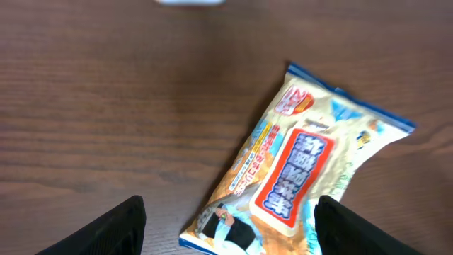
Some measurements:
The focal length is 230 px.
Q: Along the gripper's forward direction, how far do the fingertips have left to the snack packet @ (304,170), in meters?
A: 0.092 m.
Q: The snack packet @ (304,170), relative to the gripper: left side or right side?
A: Right.
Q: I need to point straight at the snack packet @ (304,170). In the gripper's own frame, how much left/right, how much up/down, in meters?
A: Right: 0.067 m, down: 0.048 m.
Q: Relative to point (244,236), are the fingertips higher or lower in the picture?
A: Higher.
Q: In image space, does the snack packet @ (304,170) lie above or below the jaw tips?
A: Above.
